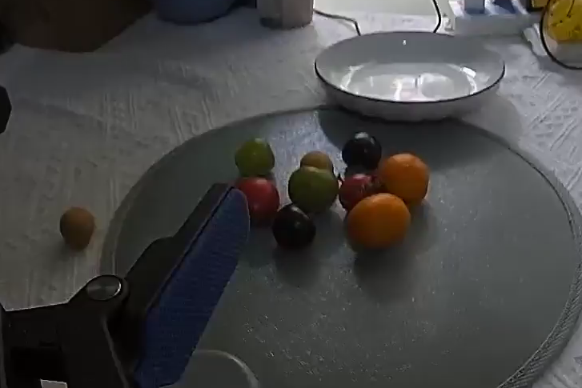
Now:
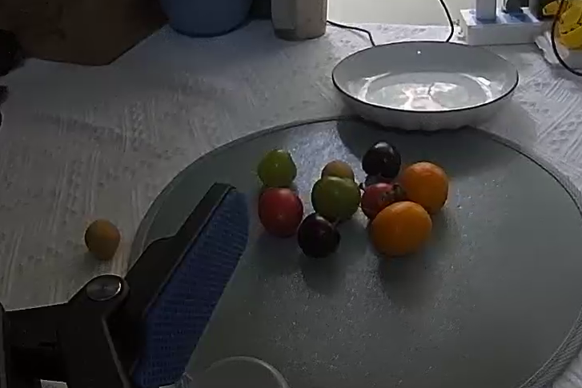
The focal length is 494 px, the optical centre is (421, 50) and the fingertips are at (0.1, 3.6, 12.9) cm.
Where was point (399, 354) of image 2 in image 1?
[373, 351]
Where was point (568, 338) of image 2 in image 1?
[549, 338]
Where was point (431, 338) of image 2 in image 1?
[407, 335]
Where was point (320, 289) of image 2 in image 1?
[294, 282]
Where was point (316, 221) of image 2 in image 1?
[292, 212]
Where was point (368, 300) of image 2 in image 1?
[343, 294]
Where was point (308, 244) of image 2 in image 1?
[283, 235]
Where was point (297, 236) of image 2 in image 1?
[272, 227]
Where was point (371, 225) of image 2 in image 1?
[349, 217]
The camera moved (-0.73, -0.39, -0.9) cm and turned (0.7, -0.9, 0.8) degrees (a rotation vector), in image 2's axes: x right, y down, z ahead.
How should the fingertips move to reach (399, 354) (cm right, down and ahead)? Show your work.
Match in image 1: (373, 351)
Lens distortion: too large to triangulate
Estimated depth ≈ 21.8 cm
Right of the camera ≈ -1.1 cm
Down from the camera ≈ 15.6 cm
From the fingertips = (right, down, depth) - fingertips = (-1.1, 15.6, 21.8) - (0.1, 3.6, 12.9) = (-1.2, 12.0, 8.9) cm
Between the fingers? no
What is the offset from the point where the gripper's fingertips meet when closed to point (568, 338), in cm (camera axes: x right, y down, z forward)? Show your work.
Match in image 1: (549, 338)
Lens distortion: too large to triangulate
Estimated depth ≈ 22.2 cm
Right of the camera ≈ 7.9 cm
Down from the camera ≈ 15.4 cm
From the fingertips = (right, down, depth) - fingertips = (7.9, 15.4, 22.2) - (0.1, 3.6, 12.9) = (7.8, 11.8, 9.3) cm
Between the fingers? no
